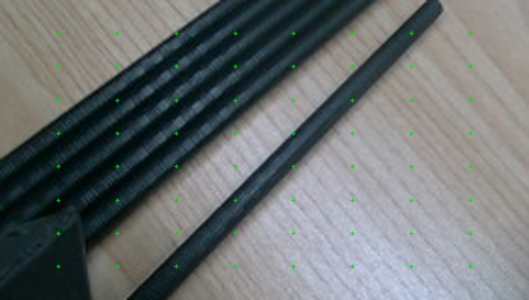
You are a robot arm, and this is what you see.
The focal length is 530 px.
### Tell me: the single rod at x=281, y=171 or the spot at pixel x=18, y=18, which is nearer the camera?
The single rod at x=281, y=171.

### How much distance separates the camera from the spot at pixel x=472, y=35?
11.8 cm.

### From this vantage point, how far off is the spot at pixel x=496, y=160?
10.5 cm.

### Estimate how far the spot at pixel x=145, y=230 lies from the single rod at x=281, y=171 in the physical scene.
2.9 cm.

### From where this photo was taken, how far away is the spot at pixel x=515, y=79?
11.3 cm.

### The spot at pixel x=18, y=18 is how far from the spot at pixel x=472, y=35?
10.2 cm.

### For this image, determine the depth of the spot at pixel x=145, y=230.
10.2 cm.

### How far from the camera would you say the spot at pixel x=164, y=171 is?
10.3 cm.

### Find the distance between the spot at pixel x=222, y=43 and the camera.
11.6 cm.

